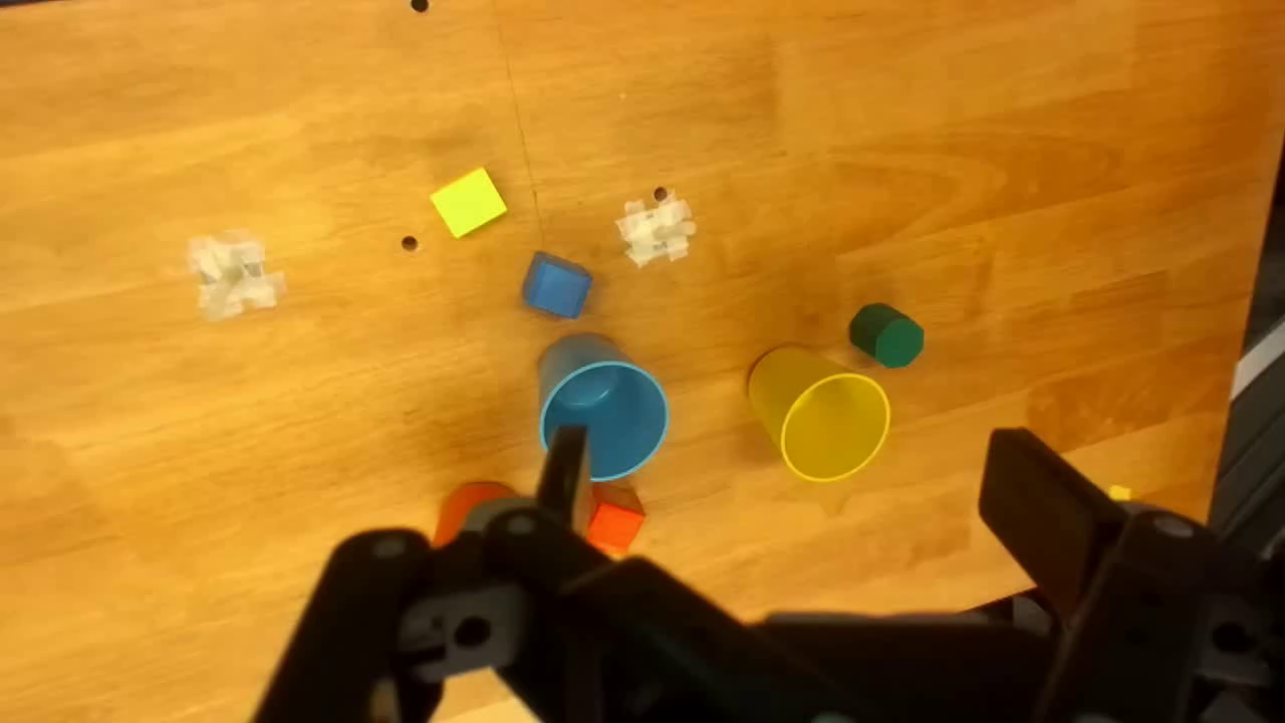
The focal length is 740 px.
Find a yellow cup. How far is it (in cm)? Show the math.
Position in the image: (823, 413)
Edge pixels: (749, 387), (879, 447)
Span in pixels = sqrt((879 - 749)**2 + (447 - 387)**2) = 143 px
True span ~ 9.7 cm
Distance from the camera = focal length * true span / span in pixels = 740 * 9.7 / 143 = 50.2 cm
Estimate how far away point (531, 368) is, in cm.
50.0
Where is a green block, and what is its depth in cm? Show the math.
Position in the image: (885, 334)
Edge pixels: (856, 313), (916, 356)
Span in pixels = sqrt((916 - 856)**2 + (356 - 313)**2) = 74 px
True span ~ 5.2 cm
Distance from the camera = focal length * true span / span in pixels = 740 * 5.2 / 74 = 52.0 cm
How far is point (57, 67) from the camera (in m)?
0.375
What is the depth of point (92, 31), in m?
0.373
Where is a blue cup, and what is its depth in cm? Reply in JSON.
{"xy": [599, 393], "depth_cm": 51.5}
